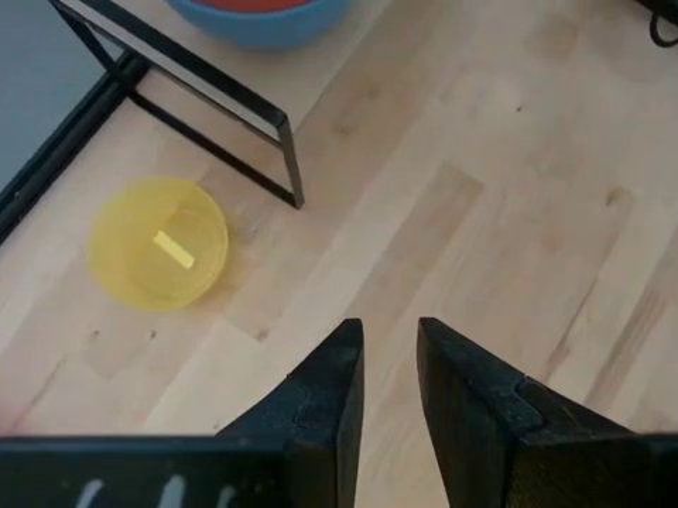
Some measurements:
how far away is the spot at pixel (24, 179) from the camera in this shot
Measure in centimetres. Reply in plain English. Looks like 43 centimetres.
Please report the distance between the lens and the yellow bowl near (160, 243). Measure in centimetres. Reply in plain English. 44 centimetres from the camera.
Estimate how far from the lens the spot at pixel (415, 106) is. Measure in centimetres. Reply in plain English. Roughly 47 centimetres from the viewpoint.
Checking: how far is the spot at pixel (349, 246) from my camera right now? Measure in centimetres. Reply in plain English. Around 44 centimetres.
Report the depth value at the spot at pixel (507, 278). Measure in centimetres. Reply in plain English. It's roughly 44 centimetres from the lens.
